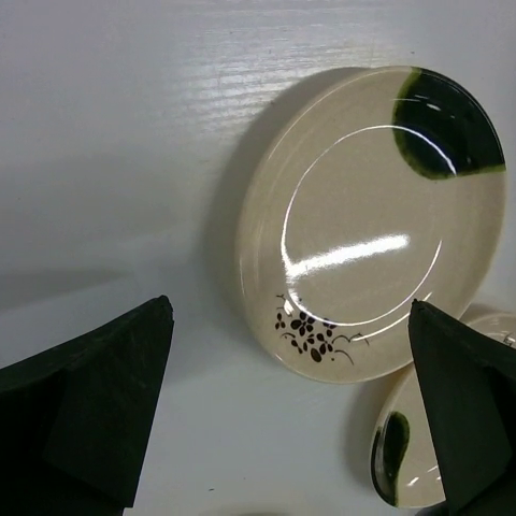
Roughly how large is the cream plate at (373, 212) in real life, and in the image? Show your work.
True size ≈ 14.8 cm
Opposite edges: (288, 367), (451, 80)
Size in pixels = √((451 - 288)² + (367 - 80)²) = 330 px
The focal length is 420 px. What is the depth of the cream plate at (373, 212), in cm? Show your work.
Depth = focal length × true size / size in pixels = 420 × 14.8 / 330 = 18.8 cm
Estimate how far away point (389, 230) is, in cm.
21.5
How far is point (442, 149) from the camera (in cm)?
20.7
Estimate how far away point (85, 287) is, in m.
0.16
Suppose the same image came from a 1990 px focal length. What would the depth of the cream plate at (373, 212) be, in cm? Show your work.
Depth = focal length × true size / size in pixels = 1990 × 14.8 / 330 = 89.2 cm
